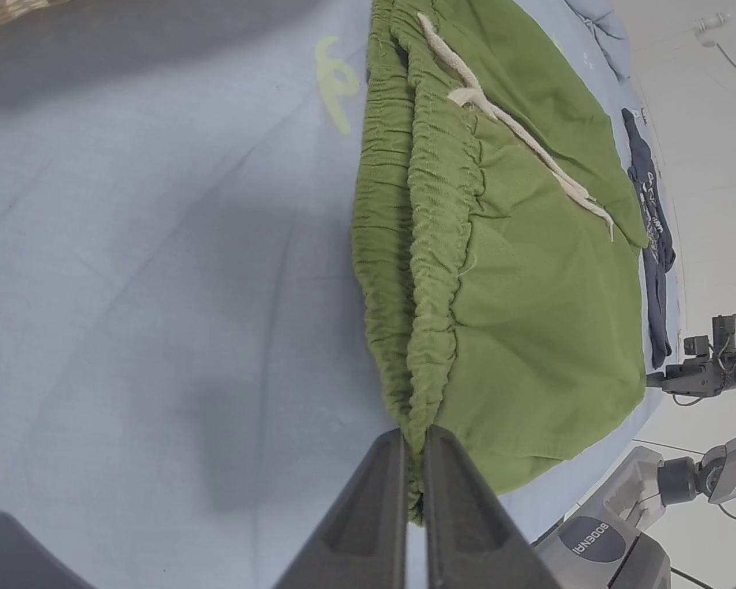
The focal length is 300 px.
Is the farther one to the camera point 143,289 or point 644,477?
point 644,477

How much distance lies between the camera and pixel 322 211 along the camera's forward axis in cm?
11.8

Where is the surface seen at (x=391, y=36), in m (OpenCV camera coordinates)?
(0.008, -0.133, 0.122)

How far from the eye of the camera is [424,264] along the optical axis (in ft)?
0.341

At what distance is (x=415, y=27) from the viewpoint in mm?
121

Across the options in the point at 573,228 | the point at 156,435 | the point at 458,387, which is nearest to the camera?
the point at 156,435

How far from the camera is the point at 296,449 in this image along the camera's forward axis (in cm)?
10.6

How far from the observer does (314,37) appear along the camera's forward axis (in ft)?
0.385

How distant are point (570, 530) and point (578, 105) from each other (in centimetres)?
45.1

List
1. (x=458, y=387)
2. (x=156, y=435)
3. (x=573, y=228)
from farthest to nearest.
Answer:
(x=573, y=228), (x=458, y=387), (x=156, y=435)

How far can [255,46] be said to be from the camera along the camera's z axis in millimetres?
104

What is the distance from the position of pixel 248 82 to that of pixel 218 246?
6.9cm

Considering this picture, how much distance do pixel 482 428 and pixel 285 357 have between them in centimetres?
9.0

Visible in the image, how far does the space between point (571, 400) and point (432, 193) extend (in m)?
0.161

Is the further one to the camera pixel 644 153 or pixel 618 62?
pixel 618 62

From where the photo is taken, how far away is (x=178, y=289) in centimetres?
9.1

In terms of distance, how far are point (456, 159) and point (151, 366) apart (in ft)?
0.435

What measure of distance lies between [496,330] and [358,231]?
0.075m

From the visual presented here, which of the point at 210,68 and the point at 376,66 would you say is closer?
the point at 210,68

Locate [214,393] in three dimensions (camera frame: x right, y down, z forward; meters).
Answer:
(-0.053, 0.033, 0.095)

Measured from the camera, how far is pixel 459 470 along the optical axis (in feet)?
0.228

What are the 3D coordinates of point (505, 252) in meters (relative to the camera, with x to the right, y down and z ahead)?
(0.060, -0.019, 0.121)

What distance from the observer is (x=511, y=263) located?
123 millimetres
